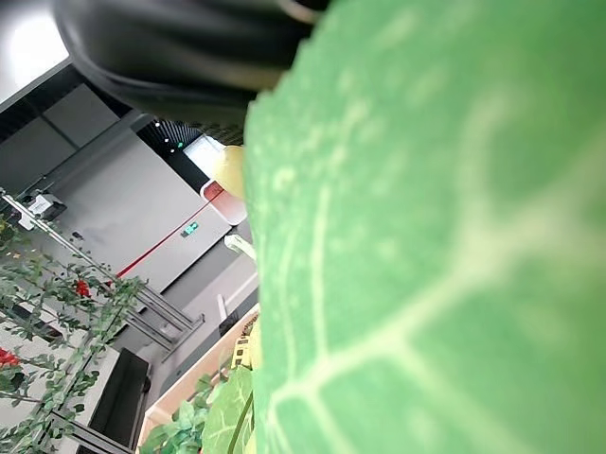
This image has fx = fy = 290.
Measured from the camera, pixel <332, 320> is six centimetres away.
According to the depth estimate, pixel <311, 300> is seven centimetres from the camera.
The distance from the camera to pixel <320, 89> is eight centimetres.
